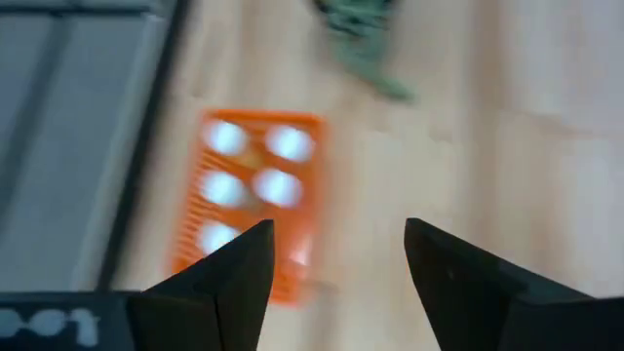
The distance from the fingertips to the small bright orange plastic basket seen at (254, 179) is 0.156 metres.
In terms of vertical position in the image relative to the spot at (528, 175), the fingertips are further down.
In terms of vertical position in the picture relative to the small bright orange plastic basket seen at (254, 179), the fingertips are further down.
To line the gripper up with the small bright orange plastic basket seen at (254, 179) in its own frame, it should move 0.058 metres to the left and 0.032 metres down.
